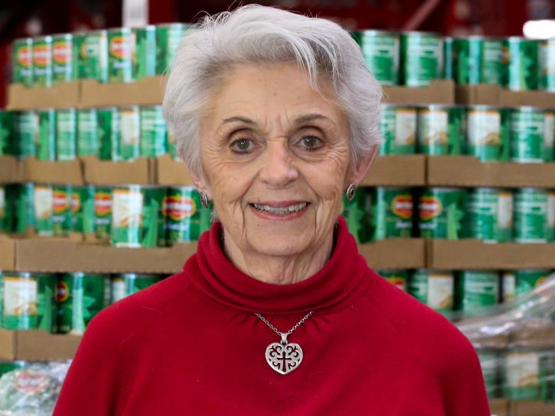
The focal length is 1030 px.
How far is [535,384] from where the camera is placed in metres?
2.88

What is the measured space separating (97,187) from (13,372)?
63 cm

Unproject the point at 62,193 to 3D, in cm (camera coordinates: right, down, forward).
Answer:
(-64, -4, 306)

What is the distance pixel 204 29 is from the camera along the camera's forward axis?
165 cm

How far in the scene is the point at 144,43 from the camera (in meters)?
3.03

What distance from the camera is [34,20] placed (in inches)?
612

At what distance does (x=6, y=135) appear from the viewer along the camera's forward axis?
130 inches

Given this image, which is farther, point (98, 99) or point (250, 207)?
point (98, 99)

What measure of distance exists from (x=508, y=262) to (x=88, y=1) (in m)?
8.85

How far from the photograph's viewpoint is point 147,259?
2747 mm

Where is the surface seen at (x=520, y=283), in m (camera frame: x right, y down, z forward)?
(0.72, 0.23, 3.07)

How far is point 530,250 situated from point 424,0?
3.86 metres

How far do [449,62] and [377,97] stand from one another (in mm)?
1625

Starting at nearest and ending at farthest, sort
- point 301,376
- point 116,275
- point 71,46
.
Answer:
point 301,376 < point 116,275 < point 71,46

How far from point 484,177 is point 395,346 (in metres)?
1.49

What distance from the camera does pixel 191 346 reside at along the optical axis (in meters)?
1.59

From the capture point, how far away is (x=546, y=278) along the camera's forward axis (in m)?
3.08

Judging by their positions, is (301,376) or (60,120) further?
(60,120)

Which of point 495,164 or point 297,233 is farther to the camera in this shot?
point 495,164

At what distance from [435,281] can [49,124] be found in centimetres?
128

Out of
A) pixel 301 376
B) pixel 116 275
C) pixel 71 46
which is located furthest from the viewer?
pixel 71 46

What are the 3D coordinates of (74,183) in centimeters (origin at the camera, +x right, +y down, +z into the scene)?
(-61, -7, 310)

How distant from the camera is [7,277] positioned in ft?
9.08
